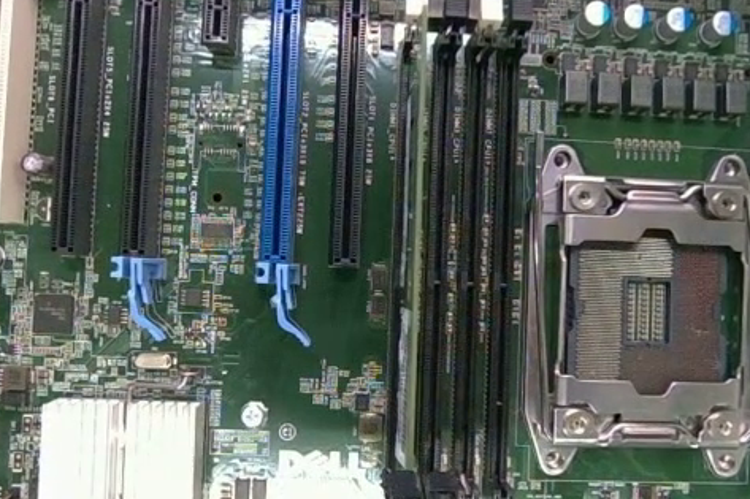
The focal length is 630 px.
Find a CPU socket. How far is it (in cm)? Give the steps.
Location: (650, 350)
Edge pixels: (651, 445), (654, 179)
Size in the image = sqrt((654 - 651)**2 + (445 - 179)**2) = 266 px
Real size ~ 8.4 cm
Depth = focal length * real size / size in the image = 630 * 8.4 / 266 = 19.9 cm
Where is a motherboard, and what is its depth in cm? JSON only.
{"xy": [305, 187], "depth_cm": 19.5}
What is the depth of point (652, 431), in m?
0.194
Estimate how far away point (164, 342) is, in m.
0.191
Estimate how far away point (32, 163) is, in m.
0.179
